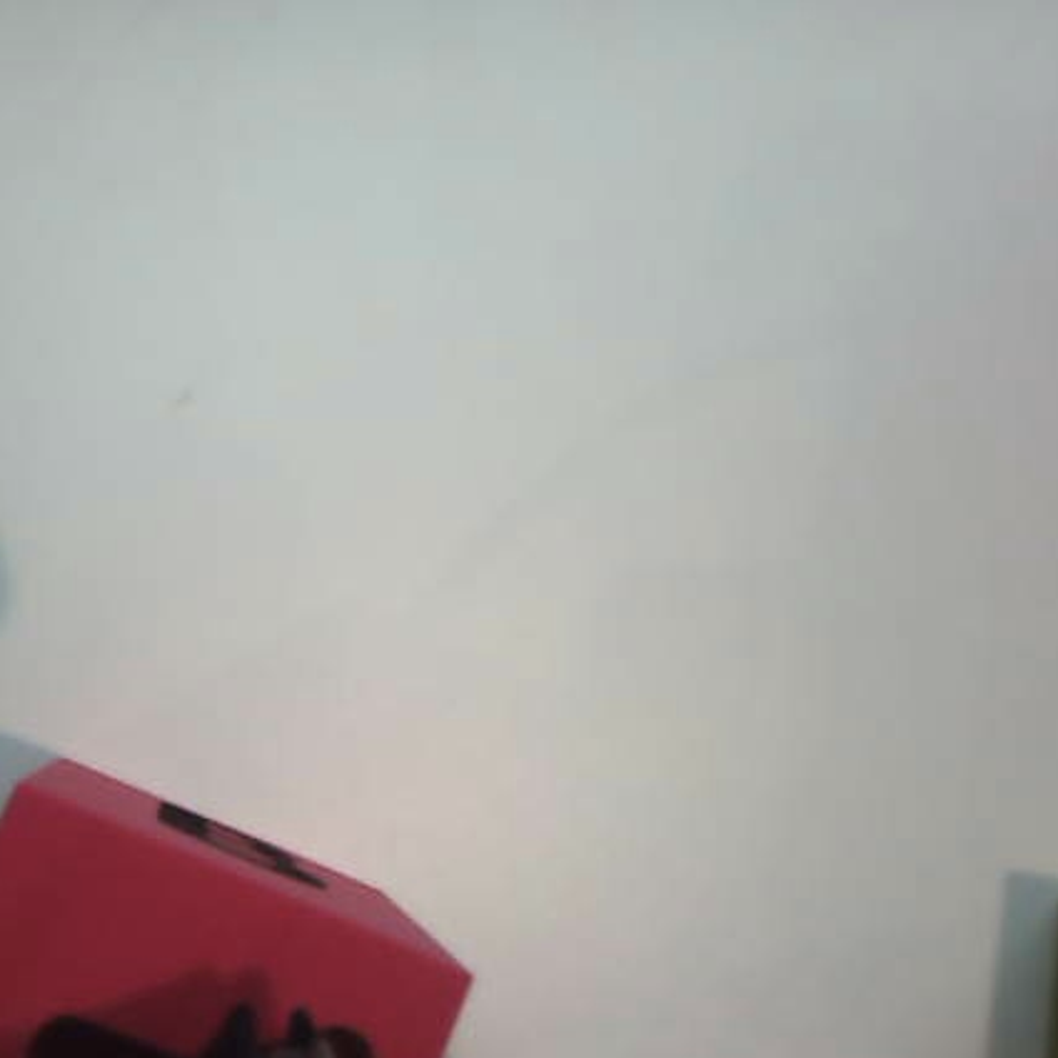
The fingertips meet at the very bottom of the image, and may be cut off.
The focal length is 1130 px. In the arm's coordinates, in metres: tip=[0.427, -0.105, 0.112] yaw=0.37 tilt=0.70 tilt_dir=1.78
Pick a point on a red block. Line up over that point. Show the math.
Red block: pixel (116, 909)
Spot straight below the gripper: (257, 1015)
Offset right in the image ≈ -0.014 m
Offset up in the image ≈ 0.010 m
Image right, in the arm's axes = (cos(yaw), sin(yaw)) = (cos(0.37), sin(0.37)) = (0.932, 0.362)
Image up, in the arm's axes = (-sin(yaw), cos(yaw)) = (-0.362, 0.932)
Move = offset right × image right + offset up × image up = -0.014 × (0.932, 0.362) + 0.010 × (-0.362, 0.932) = (-0.017, 0.004) m
Target = tip + move = (0.427, -0.105) + (-0.017, 0.004) = (0.410, -0.101) m
Distance to move = √((-0.017)² + 0.004²) = 0.017 m
Lined up to begin with (within 0.02 m)? 0.017 < 0.02, so yes
